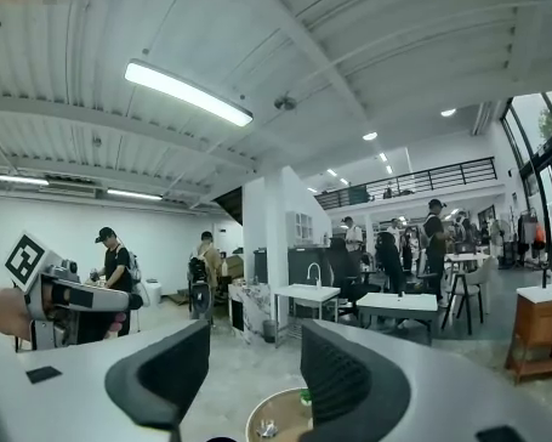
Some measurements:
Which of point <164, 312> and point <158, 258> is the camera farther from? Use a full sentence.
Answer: From the camera's viewpoint, the farther of point <164, 312> and point <158, 258> is point <158, 258>.
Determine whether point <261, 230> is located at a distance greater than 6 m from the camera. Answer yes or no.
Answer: no
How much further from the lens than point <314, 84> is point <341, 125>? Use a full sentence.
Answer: Point <341, 125> sits deeper in the scene than point <314, 84>, by 0.54 m.
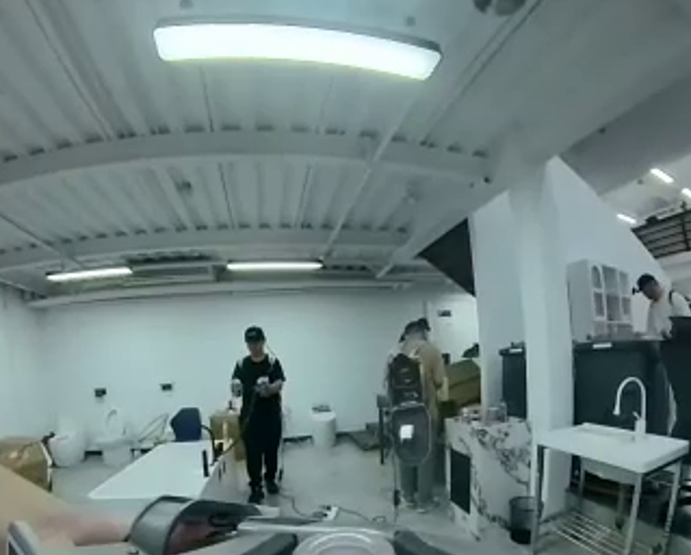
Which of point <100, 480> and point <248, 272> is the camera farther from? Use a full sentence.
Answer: From the camera's viewpoint, the farther of point <100, 480> and point <248, 272> is point <248, 272>.
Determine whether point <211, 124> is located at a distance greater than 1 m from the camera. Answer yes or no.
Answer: yes
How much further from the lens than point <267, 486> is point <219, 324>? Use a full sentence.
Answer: Point <219, 324> sits deeper in the scene than point <267, 486>, by 2.28 m.
